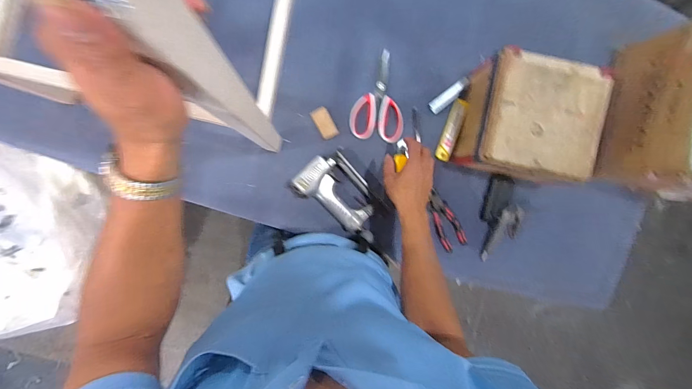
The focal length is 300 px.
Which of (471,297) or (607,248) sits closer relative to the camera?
(607,248)

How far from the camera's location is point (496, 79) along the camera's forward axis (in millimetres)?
561

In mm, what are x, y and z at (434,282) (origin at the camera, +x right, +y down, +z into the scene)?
(142, 142, 491)

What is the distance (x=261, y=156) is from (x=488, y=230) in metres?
0.532

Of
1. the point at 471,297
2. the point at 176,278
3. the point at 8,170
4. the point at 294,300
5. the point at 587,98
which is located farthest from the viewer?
the point at 471,297

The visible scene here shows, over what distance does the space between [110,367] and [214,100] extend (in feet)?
0.841

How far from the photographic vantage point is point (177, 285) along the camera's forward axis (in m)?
0.322

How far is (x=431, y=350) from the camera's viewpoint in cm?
28.9

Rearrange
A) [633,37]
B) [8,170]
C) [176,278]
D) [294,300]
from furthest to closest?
[8,170], [633,37], [294,300], [176,278]

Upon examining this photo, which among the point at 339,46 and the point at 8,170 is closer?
the point at 339,46

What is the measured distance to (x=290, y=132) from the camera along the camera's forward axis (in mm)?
654

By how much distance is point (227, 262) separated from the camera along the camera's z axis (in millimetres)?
1439

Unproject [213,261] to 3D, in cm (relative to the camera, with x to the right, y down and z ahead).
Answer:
(-61.8, 31.2, 141.8)

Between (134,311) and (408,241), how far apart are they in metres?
0.384

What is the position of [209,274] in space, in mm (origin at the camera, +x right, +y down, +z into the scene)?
(-637, 372, 1411)

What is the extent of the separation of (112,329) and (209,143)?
0.412m

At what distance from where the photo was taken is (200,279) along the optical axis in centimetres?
139.7

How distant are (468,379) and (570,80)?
0.562 meters

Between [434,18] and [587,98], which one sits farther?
[434,18]

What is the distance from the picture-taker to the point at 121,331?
0.905 ft

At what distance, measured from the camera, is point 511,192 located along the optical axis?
66.6cm

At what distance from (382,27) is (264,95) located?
34.3cm

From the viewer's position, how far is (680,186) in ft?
1.808
